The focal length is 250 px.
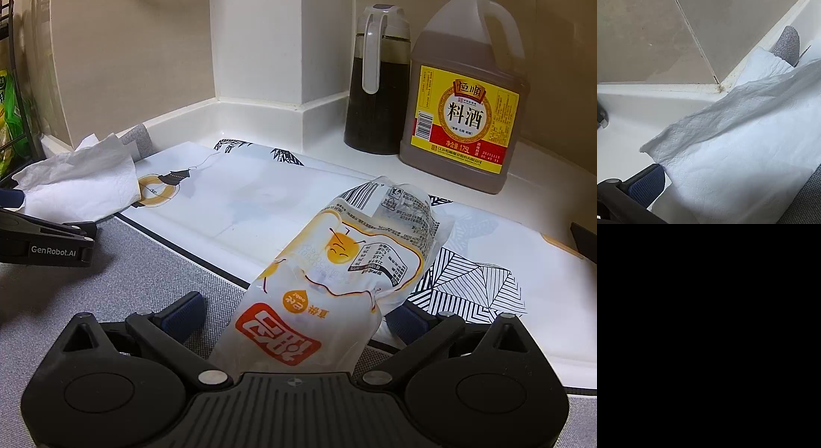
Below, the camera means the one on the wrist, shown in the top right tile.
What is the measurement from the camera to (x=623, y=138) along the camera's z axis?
1.041 feet

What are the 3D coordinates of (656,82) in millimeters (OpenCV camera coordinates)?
(-54, -29, 247)

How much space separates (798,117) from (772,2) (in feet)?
0.47

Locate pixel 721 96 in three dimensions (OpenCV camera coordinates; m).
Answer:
(0.009, -0.011, 0.178)

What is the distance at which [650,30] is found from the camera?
0.634 feet

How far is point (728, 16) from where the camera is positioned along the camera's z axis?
0.18 meters

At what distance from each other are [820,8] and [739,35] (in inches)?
6.28

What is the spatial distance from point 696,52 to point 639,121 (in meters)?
0.18

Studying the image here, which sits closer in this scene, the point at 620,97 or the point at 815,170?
the point at 815,170

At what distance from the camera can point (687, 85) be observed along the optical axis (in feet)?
0.70

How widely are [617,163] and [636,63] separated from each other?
12.0cm

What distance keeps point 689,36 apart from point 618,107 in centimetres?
21.1

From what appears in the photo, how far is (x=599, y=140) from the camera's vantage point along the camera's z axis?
0.35 meters

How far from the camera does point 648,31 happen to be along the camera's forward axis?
197 mm

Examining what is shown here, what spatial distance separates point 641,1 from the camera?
6.93 inches

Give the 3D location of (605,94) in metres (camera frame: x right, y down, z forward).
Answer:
(-0.152, -0.025, 0.338)

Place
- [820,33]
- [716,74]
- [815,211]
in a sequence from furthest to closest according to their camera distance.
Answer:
[820,33] → [716,74] → [815,211]

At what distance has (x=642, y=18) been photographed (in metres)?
0.19

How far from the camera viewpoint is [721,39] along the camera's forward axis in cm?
18.1

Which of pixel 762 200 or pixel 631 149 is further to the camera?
pixel 631 149

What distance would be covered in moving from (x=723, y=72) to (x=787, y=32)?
0.07 m

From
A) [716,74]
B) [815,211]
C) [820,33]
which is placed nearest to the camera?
[815,211]
